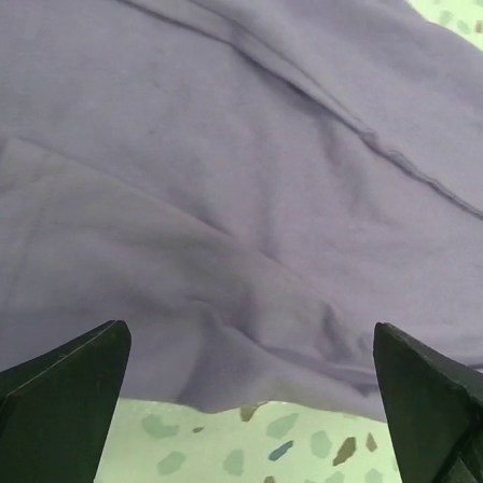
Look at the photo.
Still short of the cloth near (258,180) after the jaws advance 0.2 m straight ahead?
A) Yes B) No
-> B)
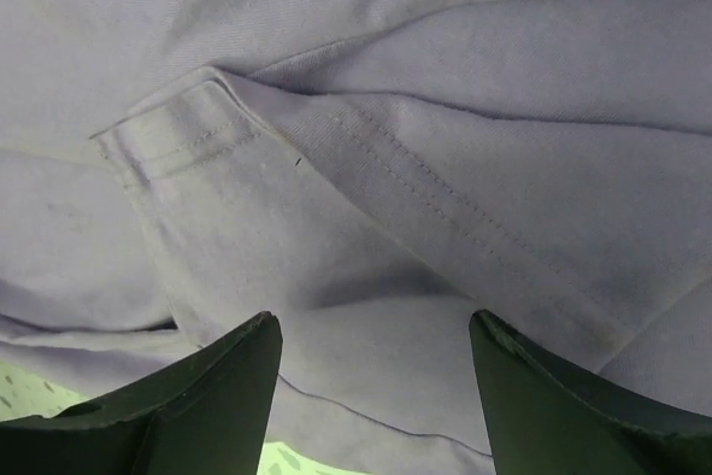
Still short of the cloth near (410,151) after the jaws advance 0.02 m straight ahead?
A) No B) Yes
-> B)
